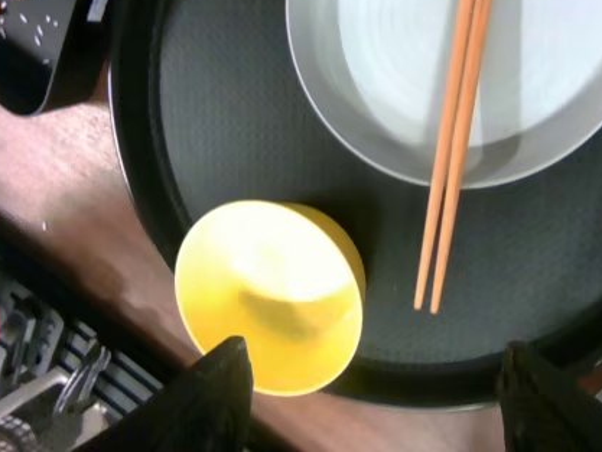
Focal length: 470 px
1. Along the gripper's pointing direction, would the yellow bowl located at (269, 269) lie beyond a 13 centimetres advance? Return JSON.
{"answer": true}
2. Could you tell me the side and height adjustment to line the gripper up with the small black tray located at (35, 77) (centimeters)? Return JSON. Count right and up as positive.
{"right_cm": -25.4, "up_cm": 0.4}
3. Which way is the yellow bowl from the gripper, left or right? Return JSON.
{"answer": "left"}
